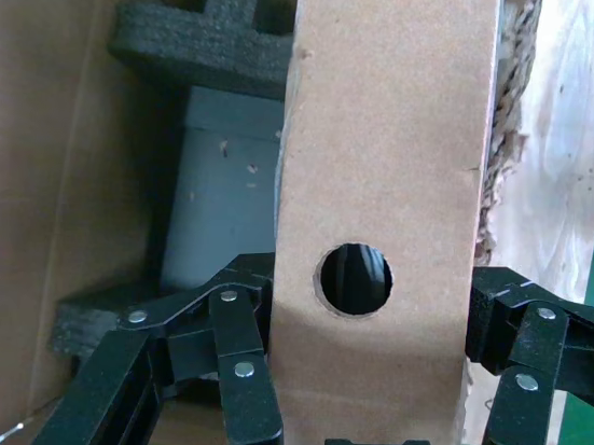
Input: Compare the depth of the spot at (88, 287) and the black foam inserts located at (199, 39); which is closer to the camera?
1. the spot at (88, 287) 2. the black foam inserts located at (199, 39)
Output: 2.
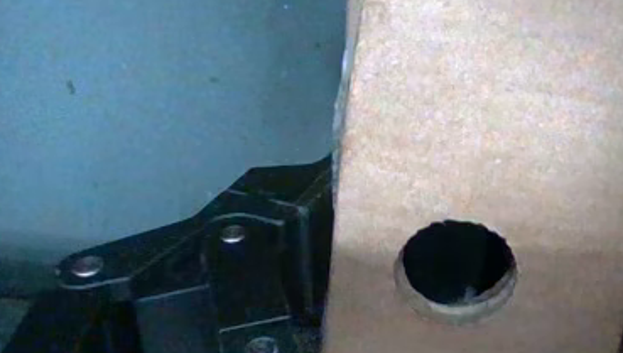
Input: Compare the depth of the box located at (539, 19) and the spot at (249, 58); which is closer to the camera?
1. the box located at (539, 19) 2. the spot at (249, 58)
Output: 1.
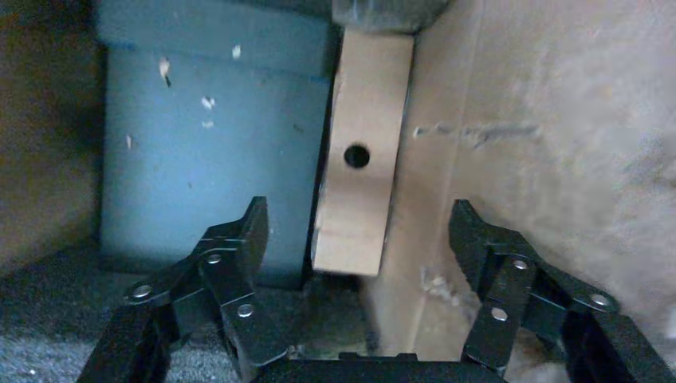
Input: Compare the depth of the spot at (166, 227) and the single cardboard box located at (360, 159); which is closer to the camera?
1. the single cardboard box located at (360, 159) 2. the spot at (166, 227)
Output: 1.
